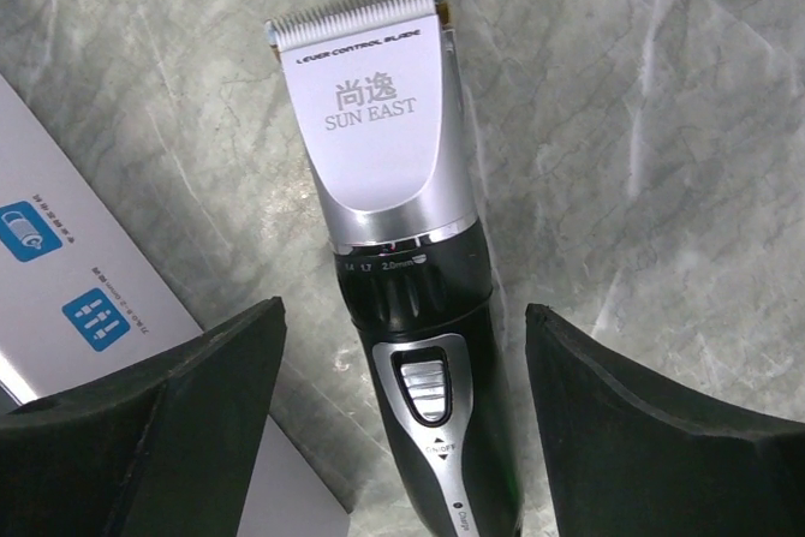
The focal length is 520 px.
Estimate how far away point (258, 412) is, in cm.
12.6
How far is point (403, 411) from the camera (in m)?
0.136
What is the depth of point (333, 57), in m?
0.121
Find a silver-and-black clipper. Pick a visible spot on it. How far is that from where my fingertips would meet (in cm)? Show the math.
Where the fingertips would meet: pixel (401, 312), depth ≈ 14.9 cm
Silver-and-black clipper: pixel (364, 49), depth ≈ 12.0 cm
Forward = object depth - fingertip depth = 12.0 - 14.9 = -2.9 cm
Right of the fingertips ≈ -0.7 cm
Down from the fingertips ≈ -6.4 cm
Distance = √(forward² + right² + down²) = √((-2.9)² + (-0.7)² + (-6.4)²) = 7.1 cm
